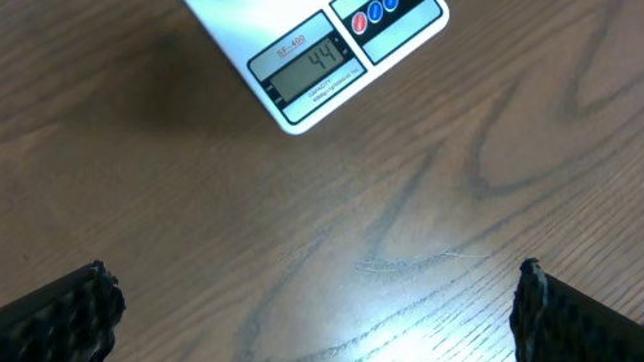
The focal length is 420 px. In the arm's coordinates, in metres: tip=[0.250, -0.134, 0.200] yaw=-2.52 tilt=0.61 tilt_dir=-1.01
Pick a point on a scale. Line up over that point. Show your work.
Scale: pixel (314, 29)
Spot straight below the gripper: (306, 237)
Error right in the picture ≈ 0.003 m
Error up in the picture ≈ 0.145 m
Picture right, in the arm's axes = (cos(yaw), sin(yaw)) = (cos(-2.52), sin(-2.52)) = (-0.813, -0.582)
Picture up, in the arm's axes = (-sin(yaw), cos(yaw)) = (0.582, -0.813)
Move = error right * picture right + error up * picture up = 0.003 * (-0.813, -0.582) + 0.145 * (0.582, -0.813) = (0.082, -0.120) m
New position = tip + move = (0.250, -0.134) + (0.082, -0.120) = (0.332, -0.254) m
Length of the move = sqrt(0.082^2 + (-0.120)^2) = 0.145 m
Already lined up (within 0.02 m)? 0.145 >= 0.02, so no
